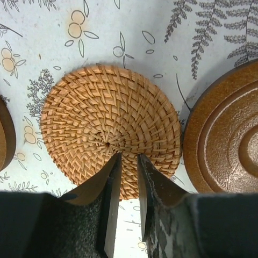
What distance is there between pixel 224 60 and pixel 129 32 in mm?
58

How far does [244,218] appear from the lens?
0.03 metres

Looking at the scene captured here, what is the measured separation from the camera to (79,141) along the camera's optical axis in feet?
0.52

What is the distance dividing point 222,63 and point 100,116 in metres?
0.08

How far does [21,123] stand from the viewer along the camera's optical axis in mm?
173

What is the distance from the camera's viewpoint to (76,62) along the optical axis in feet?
0.47

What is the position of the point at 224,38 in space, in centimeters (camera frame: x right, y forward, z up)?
(5.3, 11.6, 5.0)

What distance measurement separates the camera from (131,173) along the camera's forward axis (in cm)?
15.7

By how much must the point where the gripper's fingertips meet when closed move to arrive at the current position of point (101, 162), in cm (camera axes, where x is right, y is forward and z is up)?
(-2.1, 1.1, -0.5)

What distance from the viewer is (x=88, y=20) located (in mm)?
130

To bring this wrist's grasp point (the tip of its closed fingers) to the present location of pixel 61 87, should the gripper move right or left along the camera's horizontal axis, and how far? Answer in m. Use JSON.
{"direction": "left", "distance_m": 0.047}

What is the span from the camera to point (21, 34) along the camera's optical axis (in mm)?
145

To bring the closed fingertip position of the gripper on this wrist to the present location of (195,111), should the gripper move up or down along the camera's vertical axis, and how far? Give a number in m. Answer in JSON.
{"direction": "up", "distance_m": 0.031}

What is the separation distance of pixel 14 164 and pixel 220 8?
0.655 ft

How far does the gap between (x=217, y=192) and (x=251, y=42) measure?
3.72 inches

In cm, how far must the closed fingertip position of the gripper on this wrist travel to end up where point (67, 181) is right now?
7.1

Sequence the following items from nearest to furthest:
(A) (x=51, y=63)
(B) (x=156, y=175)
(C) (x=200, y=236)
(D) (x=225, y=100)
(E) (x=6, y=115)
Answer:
1. (C) (x=200, y=236)
2. (B) (x=156, y=175)
3. (D) (x=225, y=100)
4. (A) (x=51, y=63)
5. (E) (x=6, y=115)

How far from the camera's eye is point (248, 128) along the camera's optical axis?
0.12 metres

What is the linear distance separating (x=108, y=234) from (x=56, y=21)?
5.13 inches

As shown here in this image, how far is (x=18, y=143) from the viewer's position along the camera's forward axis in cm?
18.3

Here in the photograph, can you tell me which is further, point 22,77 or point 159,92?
point 22,77

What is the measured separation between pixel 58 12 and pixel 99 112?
6.8 cm

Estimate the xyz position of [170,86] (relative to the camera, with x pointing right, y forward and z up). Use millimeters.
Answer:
(26, 133, 27)

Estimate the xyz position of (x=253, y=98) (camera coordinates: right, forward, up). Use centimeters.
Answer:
(6.9, 11.5, 1.7)

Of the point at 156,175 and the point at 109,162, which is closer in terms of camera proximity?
the point at 156,175

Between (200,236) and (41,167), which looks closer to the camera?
(200,236)

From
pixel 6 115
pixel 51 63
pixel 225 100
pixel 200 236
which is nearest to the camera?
pixel 200 236
